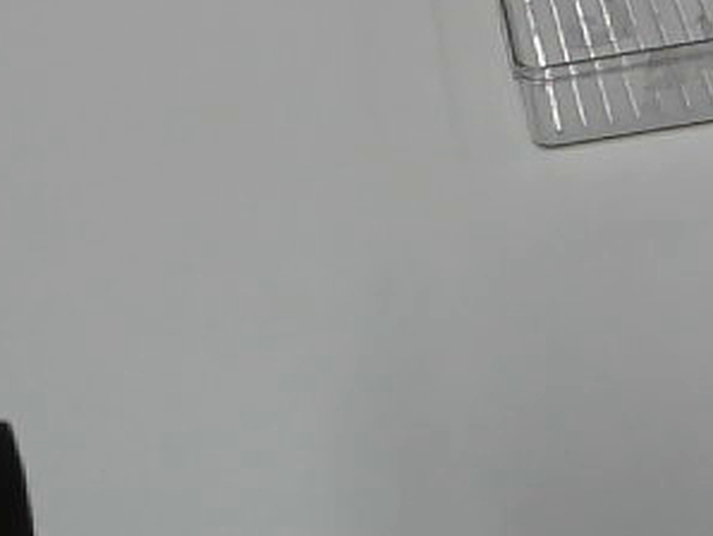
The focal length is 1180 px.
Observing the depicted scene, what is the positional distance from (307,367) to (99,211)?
12.1 centimetres

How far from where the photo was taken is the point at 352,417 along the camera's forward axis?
1.369 feet

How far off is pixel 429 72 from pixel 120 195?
13.9cm

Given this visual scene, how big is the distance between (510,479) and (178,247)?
0.545ft

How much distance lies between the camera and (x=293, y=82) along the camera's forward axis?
1.717 ft

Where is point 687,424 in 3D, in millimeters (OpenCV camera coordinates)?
(111, 53, 392)

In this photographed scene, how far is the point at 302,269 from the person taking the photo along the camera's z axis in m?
0.460

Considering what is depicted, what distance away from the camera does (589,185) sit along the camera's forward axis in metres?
0.461

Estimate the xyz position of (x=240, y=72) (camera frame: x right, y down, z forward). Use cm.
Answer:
(-5.1, -8.7, 53.1)

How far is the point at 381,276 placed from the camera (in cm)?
45.2

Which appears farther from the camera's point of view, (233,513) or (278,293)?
(278,293)

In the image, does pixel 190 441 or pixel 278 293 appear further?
pixel 278 293

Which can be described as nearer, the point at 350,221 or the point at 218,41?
the point at 350,221

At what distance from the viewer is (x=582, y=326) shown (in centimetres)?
42.3

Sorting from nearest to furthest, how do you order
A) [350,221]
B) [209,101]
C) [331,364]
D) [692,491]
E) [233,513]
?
[692,491] < [233,513] < [331,364] < [350,221] < [209,101]

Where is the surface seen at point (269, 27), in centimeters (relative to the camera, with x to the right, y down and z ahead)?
(-4.0, -11.1, 54.7)

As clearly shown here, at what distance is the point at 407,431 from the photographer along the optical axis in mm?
409

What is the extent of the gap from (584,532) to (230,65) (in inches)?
10.59

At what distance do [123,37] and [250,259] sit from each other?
152 mm

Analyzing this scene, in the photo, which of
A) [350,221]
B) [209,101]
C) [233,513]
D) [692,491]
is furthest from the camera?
[209,101]

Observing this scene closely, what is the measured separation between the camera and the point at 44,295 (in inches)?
18.62

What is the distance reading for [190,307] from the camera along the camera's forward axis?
0.458 metres

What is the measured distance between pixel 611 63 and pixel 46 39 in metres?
0.270
